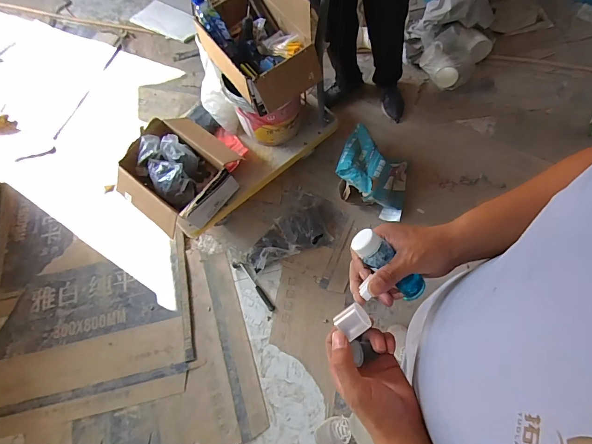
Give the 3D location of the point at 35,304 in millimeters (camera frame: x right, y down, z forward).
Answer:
(-1104, 348, 1549)

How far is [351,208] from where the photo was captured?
1563 mm

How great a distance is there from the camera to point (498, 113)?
66.54 inches

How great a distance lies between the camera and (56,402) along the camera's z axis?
140.4cm

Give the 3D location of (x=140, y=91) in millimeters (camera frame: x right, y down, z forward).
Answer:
(-866, -736, 1985)

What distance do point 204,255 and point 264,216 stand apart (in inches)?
12.43

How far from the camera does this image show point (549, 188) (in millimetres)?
399

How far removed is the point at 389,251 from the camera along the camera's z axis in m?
0.400

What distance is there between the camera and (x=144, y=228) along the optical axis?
169.6cm

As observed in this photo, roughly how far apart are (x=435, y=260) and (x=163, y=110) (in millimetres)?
1876

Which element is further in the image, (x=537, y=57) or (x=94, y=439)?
(x=537, y=57)

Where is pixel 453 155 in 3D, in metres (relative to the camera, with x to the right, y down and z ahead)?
(0.763, -0.320, 1.640)

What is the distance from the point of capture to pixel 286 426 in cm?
130.6

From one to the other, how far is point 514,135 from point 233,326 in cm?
159.2

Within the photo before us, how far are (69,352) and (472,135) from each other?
2041 mm

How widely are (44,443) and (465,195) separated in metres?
1.965

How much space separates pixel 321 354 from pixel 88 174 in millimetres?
1432

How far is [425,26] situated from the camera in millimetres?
1682

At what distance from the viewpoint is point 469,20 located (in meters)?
1.674

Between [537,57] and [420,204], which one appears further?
[537,57]

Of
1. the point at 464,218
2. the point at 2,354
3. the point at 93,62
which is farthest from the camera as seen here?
the point at 93,62

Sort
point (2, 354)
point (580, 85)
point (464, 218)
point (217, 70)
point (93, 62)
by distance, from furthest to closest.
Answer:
point (93, 62) → point (580, 85) → point (2, 354) → point (217, 70) → point (464, 218)

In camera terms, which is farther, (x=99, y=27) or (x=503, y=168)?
(x=99, y=27)
